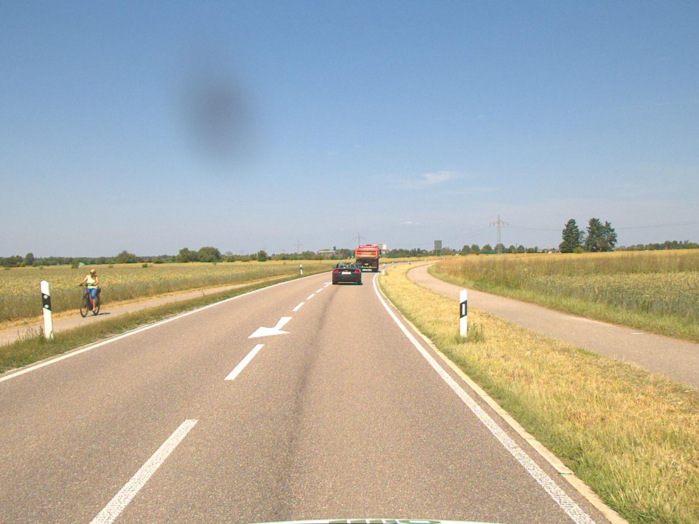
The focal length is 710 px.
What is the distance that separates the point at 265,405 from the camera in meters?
7.34

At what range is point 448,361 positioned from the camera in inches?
426

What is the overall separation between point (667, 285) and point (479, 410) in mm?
16227

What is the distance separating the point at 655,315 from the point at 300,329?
29.5 feet

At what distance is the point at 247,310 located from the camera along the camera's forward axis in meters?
20.5

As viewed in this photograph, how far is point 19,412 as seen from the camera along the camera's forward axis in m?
6.91

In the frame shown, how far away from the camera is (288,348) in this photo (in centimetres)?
1203

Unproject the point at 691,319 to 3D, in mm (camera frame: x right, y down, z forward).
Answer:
(8120, 1316, 16800)

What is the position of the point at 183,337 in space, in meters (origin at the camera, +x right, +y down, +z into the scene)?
(-3.19, 1.38, 13.56)

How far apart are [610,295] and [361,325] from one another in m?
11.0

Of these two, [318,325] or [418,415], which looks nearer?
[418,415]

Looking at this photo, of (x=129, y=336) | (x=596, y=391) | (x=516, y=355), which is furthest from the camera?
(x=129, y=336)

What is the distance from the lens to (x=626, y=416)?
681 cm

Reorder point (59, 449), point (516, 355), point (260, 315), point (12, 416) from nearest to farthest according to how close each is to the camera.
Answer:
point (59, 449) < point (12, 416) < point (516, 355) < point (260, 315)

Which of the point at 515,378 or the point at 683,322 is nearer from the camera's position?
the point at 515,378

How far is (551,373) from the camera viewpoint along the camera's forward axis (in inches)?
368

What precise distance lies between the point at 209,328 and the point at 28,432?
356 inches

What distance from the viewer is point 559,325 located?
1834 cm

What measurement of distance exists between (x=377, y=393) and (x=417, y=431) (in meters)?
1.89

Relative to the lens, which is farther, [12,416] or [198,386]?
[198,386]

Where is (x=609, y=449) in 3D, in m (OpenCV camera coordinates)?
(1.99, 1.37, 5.42)

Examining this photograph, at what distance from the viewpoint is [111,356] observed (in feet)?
35.9

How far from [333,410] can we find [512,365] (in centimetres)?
335
